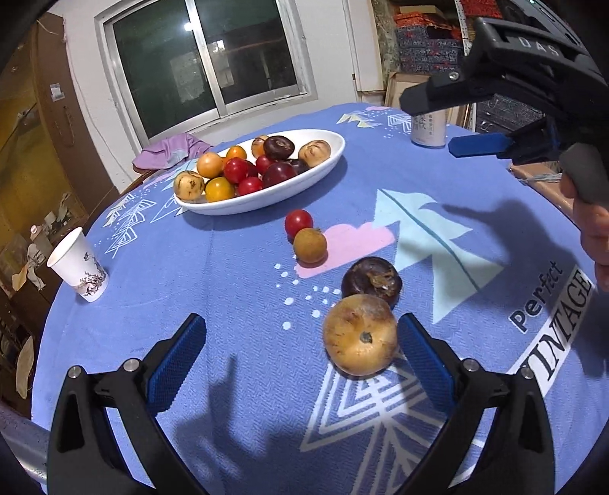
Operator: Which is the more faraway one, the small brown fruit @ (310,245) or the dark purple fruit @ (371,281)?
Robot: small brown fruit
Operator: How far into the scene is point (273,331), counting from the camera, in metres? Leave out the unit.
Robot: 0.155
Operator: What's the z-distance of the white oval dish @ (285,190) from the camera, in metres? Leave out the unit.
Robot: 0.230
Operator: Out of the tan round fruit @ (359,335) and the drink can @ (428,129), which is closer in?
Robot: tan round fruit
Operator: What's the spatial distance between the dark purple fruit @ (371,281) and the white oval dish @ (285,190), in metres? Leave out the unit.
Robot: 0.133
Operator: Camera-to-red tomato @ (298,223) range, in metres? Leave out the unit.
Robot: 0.201
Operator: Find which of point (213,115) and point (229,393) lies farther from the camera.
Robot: point (213,115)
